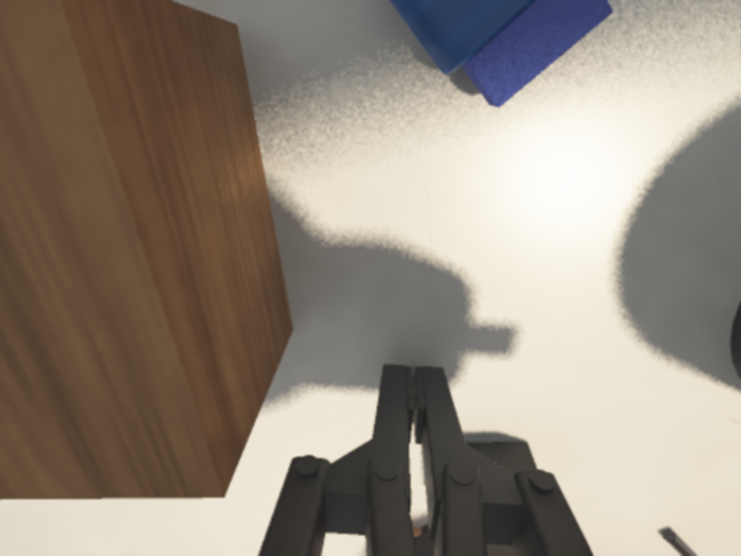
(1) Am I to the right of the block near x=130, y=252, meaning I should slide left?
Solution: yes
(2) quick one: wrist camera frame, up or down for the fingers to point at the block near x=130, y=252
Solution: up
